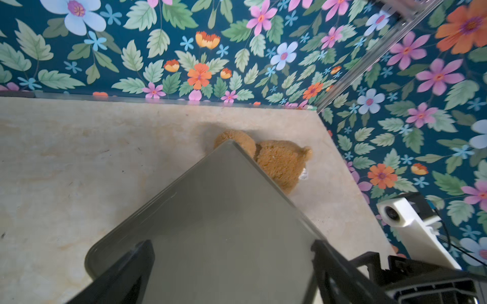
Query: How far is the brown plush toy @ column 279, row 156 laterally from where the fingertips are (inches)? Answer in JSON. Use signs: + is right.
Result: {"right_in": 4.1}
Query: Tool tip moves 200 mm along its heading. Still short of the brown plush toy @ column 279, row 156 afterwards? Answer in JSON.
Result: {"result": true}
